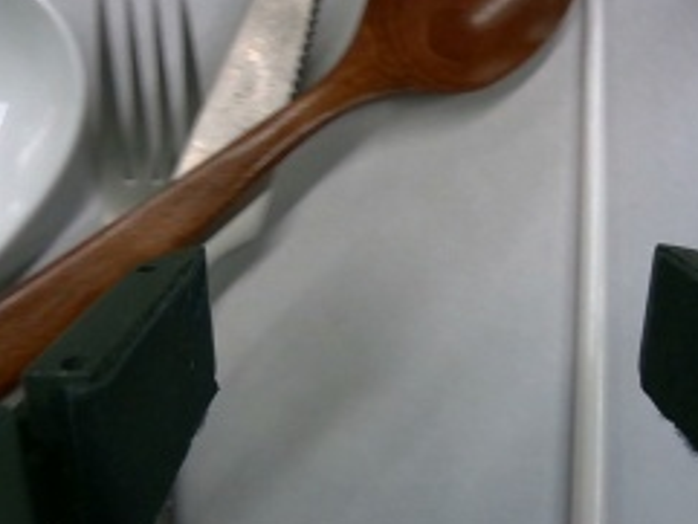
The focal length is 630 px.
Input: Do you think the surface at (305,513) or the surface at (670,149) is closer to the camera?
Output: The surface at (305,513) is nearer the lens.
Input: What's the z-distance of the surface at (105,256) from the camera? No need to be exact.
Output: I'd estimate 5 inches.
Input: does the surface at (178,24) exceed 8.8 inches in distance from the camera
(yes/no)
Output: no
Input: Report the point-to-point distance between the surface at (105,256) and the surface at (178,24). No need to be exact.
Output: Close to 3 inches.
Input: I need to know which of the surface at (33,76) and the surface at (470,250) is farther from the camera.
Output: The surface at (470,250) sits farther back.
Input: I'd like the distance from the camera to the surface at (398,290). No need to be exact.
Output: Roughly 6 inches.
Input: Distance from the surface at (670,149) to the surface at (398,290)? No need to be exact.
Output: roughly 3 inches
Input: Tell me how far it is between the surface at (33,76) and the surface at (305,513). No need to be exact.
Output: Around 4 inches, point to point.
